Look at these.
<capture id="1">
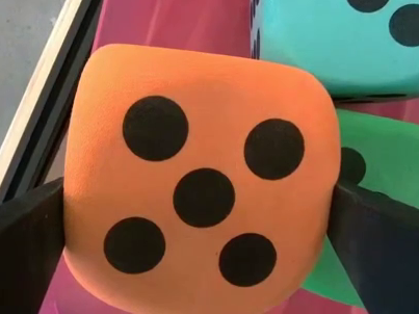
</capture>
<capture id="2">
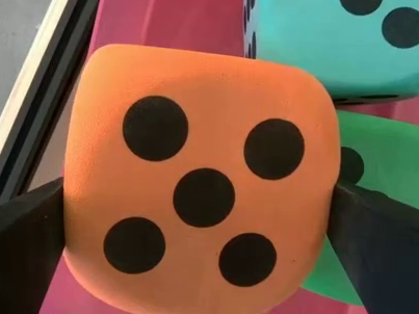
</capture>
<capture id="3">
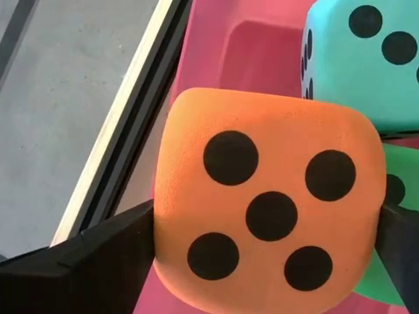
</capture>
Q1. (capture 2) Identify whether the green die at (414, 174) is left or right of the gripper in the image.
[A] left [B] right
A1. B

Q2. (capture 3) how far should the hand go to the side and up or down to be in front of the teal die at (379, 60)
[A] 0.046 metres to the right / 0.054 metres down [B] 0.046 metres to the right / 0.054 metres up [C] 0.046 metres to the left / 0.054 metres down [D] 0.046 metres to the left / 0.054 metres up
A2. B

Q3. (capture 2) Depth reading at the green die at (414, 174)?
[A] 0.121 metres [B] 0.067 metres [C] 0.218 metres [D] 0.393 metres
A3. A

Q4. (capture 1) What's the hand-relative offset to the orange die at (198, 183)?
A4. 0.001 metres to the left / 0.009 metres up / 0.013 metres back

